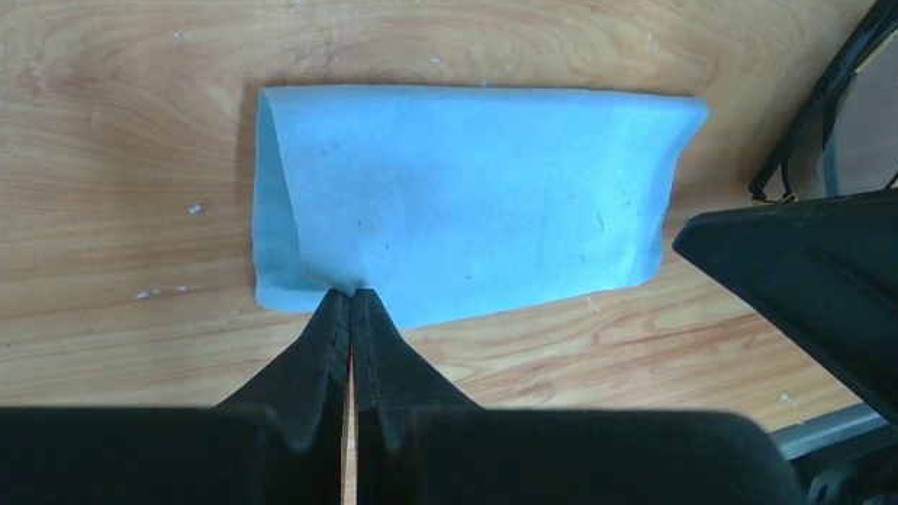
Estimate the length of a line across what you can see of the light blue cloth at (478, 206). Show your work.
Physical size ≈ 6.7 cm
Opposite edges: (476, 315), (481, 89)
Size in pixels = √((481 - 476)² + (315 - 89)²) = 226 px
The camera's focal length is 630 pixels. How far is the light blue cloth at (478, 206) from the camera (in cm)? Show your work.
Distance from the camera = focal length · physical size / size in pixels = 630 · 6.7 / 226 = 18.7 cm
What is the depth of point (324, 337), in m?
0.11
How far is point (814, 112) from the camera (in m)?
0.22
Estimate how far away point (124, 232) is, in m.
0.15
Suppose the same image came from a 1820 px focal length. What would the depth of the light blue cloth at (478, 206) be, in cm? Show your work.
Distance from the camera = focal length · physical size / size in pixels = 1820 · 6.7 / 226 = 54.0 cm
